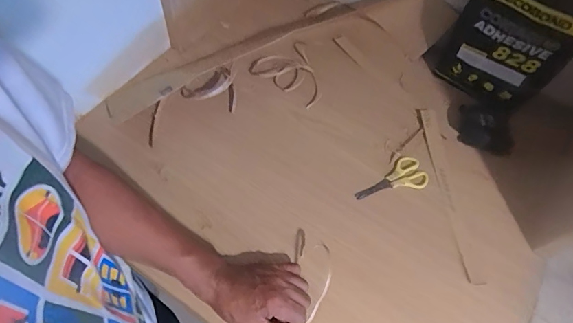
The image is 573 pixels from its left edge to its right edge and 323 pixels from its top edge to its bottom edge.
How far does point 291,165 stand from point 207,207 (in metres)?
0.15

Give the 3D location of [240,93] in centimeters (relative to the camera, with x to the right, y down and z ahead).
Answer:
(-8.2, -12.2, 68.8)

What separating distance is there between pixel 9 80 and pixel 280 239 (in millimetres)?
378

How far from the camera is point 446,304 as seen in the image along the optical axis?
1.749ft

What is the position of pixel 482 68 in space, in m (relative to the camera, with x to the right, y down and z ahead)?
(0.345, -0.164, 0.681)

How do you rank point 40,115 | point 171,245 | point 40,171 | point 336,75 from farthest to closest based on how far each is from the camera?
point 336,75
point 171,245
point 40,115
point 40,171

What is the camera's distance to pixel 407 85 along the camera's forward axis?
73.5 cm

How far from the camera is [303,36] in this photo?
2.493 feet

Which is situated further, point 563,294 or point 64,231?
point 563,294

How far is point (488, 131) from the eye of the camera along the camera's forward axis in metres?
0.66

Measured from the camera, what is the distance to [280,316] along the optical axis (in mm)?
449

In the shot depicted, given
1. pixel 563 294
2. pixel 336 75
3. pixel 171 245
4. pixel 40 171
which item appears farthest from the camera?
pixel 336 75

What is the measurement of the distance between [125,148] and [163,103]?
97 mm

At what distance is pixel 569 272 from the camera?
0.57 meters

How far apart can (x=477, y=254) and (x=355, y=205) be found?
189 mm

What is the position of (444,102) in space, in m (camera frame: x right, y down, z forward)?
(0.292, -0.110, 0.716)

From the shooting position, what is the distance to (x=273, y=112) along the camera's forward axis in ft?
2.23

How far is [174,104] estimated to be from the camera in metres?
0.66

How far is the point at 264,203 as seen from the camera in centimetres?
58.8

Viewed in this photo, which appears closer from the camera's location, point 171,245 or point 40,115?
point 40,115

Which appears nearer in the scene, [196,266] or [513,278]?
[196,266]

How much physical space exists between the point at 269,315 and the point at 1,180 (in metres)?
0.31

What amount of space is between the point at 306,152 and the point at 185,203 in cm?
20.8
